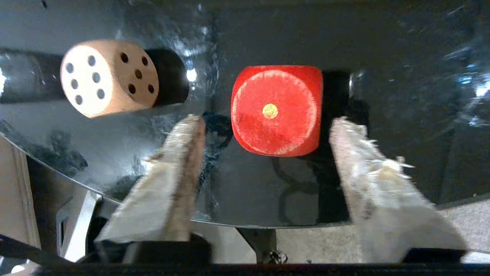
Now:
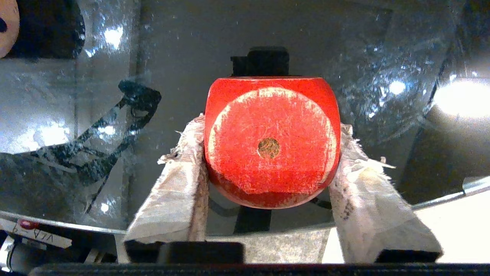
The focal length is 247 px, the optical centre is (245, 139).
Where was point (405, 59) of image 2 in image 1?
[438, 70]
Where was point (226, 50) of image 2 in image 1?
hidden
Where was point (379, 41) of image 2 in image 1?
[411, 59]
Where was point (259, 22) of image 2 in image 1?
[309, 61]
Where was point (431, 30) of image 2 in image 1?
[459, 42]
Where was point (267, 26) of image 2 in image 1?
[315, 62]
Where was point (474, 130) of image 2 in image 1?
out of view
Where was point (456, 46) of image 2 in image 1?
out of view
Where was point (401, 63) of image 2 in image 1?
[435, 73]
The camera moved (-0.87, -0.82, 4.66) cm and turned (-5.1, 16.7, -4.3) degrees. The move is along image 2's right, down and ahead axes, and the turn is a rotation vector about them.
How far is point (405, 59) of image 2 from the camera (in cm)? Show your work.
In image 1: (438, 70)
Lens distortion: small
Without the rotation = (438, 70) rotated by (5.1, -16.7, 4.3) degrees = (349, 69)
Parallax in x = 349 − 405 = -56 px
Pixels from centre = 349 − 245 = 104 px
Depth = (focal length × move right − pixels from centre × move ahead) / parallax = (247 × (-0.87) − 104 × 4.66) / (-56) = (-214.89 − 484.64) / (-56) = -699.53 / (-56) = 12.5 cm
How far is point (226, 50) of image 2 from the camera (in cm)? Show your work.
In image 1: hidden, so can't triangulate
Estimated depth ≈ 13.1 cm
